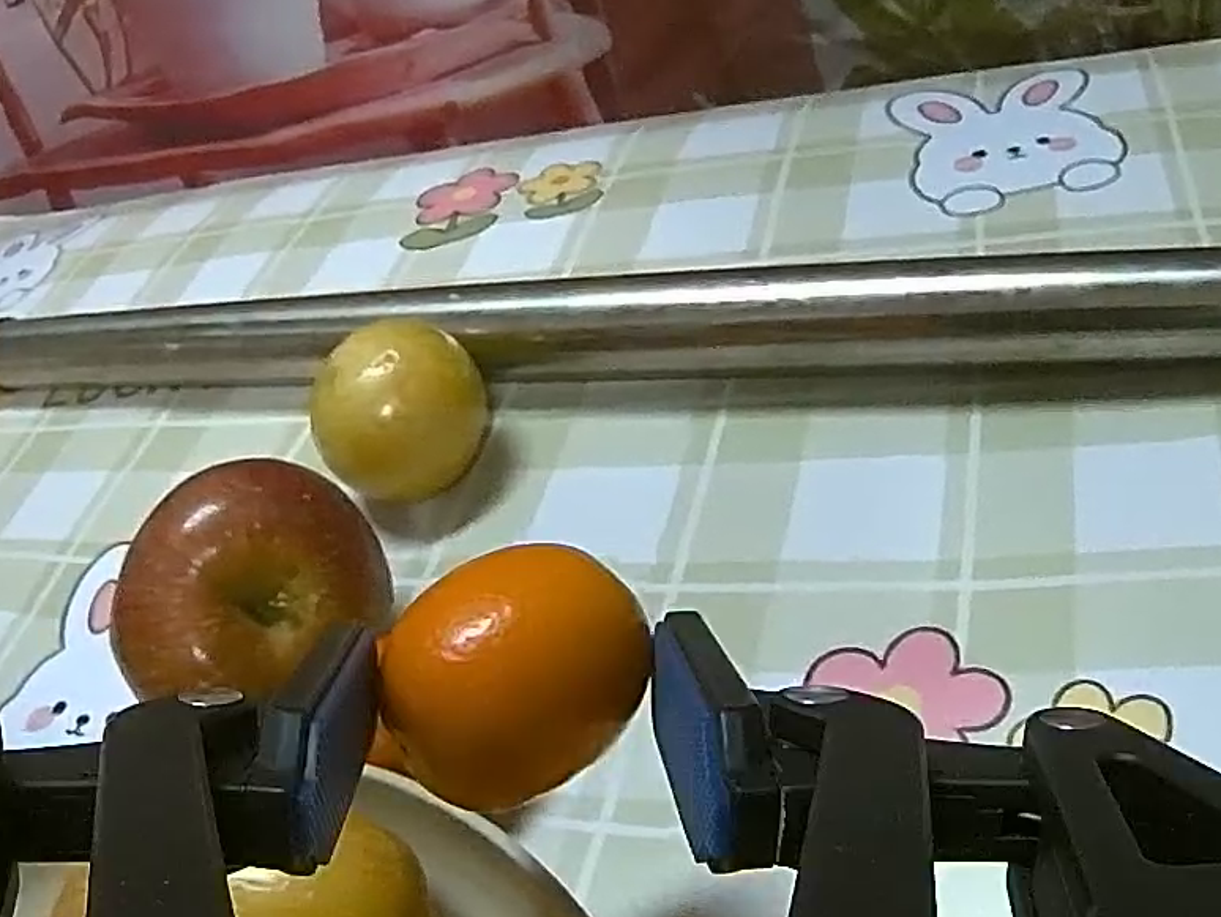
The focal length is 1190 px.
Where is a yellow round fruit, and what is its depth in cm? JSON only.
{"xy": [396, 407], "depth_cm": 30.4}
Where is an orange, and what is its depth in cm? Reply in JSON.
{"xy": [510, 671], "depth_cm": 13.6}
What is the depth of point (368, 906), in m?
0.182
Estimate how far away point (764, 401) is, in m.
0.305
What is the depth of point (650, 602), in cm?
26.8
